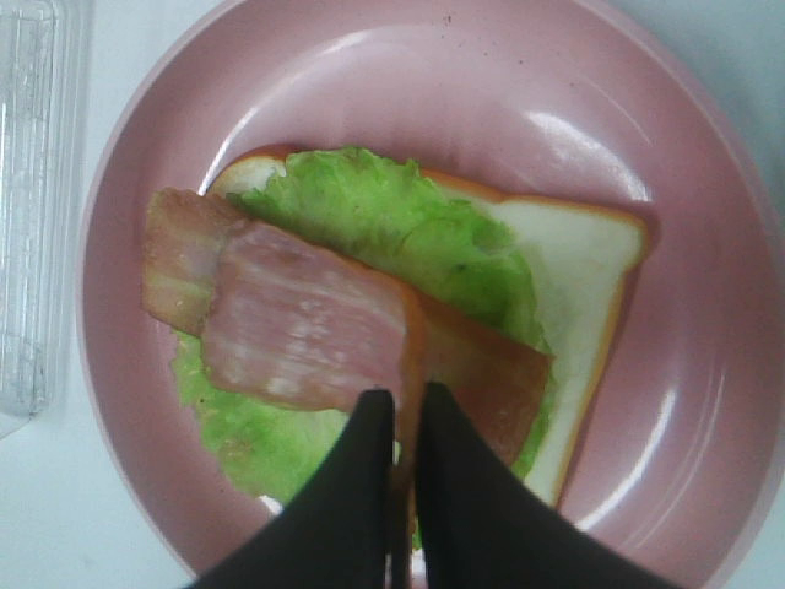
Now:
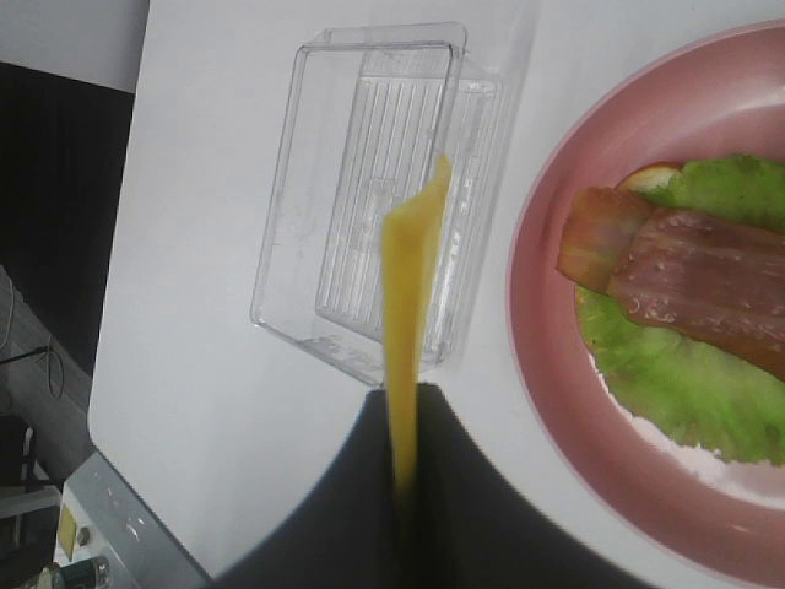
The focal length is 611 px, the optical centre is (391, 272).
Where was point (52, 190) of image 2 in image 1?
out of view
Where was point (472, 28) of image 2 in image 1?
out of view
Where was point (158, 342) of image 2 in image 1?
out of view
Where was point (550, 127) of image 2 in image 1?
[135, 79]
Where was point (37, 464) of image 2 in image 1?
out of view
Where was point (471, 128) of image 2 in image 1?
[29, 74]
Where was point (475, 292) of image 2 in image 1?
[68, 315]
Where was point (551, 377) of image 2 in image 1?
[160, 443]
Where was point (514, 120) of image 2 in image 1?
[87, 66]
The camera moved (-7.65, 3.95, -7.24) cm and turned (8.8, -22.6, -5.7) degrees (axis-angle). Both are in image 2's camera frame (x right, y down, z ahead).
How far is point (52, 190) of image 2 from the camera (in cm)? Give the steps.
Same point in image 1: out of view, so can't triangulate
Depth by eye ≈ 100.5 cm
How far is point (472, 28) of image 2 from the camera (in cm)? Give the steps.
Same point in image 1: out of view, so can't triangulate
Depth by eye ≈ 36.6 cm
